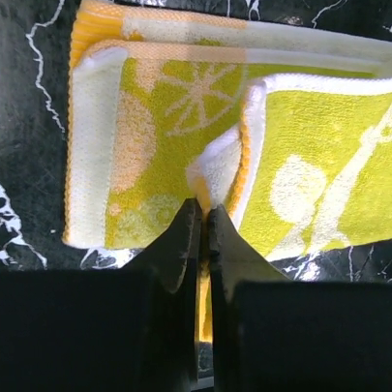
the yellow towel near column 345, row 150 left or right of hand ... right
